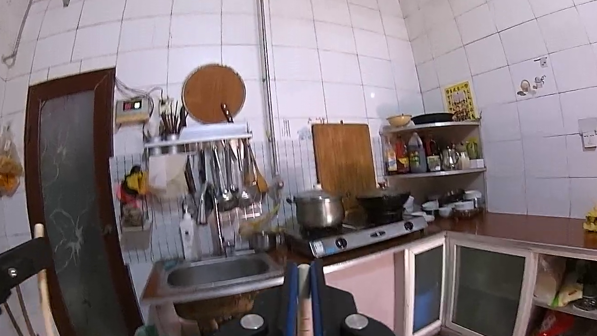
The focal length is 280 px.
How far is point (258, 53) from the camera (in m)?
1.601
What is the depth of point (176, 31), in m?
1.395
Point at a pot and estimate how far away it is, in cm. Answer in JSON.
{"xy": [320, 209], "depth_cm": 132.8}
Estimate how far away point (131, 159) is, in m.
1.333
